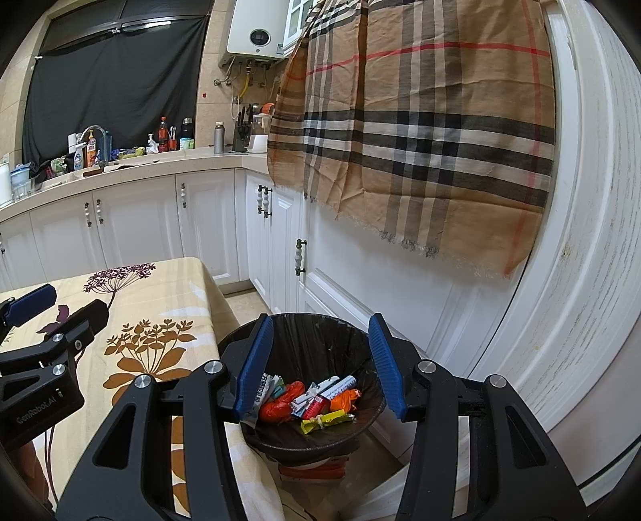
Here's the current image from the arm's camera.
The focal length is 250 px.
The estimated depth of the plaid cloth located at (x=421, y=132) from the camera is 29.3 centimetres.
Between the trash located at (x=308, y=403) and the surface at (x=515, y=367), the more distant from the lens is the trash located at (x=308, y=403).
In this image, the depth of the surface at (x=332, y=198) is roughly 47.8 centimetres.
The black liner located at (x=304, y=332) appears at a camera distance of 45.0 centimetres.
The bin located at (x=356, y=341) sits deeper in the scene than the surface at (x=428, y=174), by 11.0 centimetres.
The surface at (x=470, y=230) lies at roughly 28.1 centimetres from the camera.
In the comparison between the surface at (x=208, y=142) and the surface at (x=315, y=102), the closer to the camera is the surface at (x=315, y=102).
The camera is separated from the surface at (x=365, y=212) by 42.1 centimetres.
